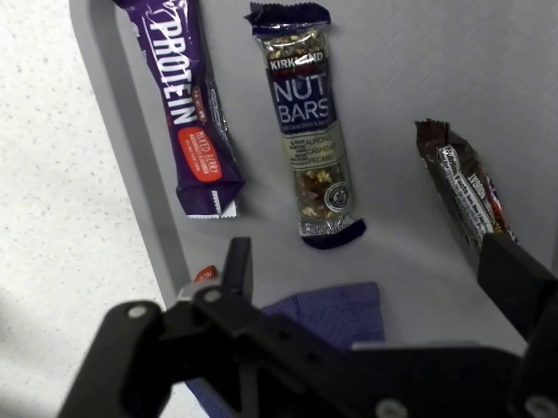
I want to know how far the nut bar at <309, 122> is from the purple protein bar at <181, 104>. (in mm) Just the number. 75
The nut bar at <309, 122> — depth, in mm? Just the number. 252
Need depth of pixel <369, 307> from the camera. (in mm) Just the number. 312
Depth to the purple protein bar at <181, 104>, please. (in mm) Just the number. 243
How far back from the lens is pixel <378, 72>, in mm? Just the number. 252
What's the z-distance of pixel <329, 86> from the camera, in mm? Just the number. 250
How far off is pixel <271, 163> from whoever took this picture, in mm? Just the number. 286
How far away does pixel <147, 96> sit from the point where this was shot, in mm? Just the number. 274
